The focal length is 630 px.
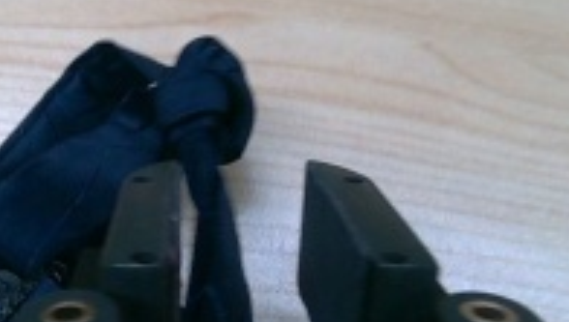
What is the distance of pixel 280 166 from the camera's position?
5.76 inches

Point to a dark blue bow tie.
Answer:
(76, 187)

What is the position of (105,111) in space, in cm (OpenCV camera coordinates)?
(-3.4, -0.9, 11.6)

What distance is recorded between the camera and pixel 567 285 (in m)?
0.136

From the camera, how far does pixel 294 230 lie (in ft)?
0.455

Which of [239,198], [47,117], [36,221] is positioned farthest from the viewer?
[239,198]

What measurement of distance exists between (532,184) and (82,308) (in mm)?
111

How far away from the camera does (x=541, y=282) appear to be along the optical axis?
13.6cm

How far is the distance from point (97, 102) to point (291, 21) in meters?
0.067

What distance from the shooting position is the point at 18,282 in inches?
3.58

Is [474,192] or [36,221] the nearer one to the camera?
[36,221]

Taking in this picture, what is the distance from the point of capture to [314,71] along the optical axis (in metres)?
0.160

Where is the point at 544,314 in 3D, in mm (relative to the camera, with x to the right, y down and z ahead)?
(51, 31, 132)

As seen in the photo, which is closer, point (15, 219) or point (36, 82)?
point (15, 219)

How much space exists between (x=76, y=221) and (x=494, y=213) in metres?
0.091

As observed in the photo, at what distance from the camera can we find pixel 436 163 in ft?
0.488

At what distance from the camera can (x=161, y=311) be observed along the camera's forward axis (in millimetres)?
72

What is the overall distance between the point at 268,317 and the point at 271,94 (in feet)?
0.182
